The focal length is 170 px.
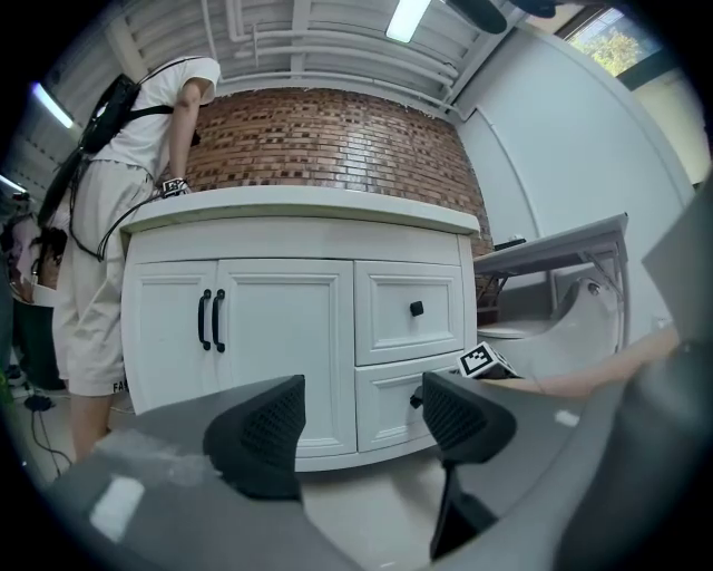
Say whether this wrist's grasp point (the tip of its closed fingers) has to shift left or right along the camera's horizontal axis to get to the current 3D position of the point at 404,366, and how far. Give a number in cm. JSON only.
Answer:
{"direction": "right", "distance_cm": 8.8}

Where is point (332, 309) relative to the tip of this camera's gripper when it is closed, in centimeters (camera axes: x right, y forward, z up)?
(-6.1, 21.3, 1.0)

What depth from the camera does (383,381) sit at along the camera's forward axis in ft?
1.052

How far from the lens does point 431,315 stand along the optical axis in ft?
1.220

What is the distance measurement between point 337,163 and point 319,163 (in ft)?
0.340

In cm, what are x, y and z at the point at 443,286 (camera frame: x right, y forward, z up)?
(20.5, 38.5, 0.3)

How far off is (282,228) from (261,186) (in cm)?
9.5

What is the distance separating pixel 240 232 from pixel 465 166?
5.287ft

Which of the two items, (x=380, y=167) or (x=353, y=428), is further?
(x=380, y=167)

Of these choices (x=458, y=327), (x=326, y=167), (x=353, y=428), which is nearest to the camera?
(x=353, y=428)

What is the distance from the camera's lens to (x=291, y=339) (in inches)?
11.81

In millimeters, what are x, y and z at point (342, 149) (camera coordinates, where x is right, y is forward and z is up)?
(-106, 866, 849)

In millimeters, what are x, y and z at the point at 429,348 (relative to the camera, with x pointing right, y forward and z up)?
(158, 354, -140)

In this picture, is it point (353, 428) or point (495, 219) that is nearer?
point (353, 428)

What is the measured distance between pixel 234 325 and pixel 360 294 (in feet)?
0.844

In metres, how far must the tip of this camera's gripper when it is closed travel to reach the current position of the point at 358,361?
0.233

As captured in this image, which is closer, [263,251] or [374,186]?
[263,251]

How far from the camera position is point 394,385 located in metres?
0.326

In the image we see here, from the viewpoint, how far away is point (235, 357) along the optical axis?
0.270 meters

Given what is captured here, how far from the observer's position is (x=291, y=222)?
31.9cm

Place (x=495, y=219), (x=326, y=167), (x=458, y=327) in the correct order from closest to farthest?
1. (x=458, y=327)
2. (x=326, y=167)
3. (x=495, y=219)

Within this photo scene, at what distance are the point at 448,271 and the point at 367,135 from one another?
113.7cm

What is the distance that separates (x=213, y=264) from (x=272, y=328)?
0.181 meters

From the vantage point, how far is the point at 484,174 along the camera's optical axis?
1.004 meters

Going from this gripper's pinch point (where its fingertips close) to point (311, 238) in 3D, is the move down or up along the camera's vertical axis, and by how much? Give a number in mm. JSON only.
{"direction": "up", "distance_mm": 153}

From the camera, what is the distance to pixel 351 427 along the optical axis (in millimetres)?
299

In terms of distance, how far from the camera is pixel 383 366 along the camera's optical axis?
326mm
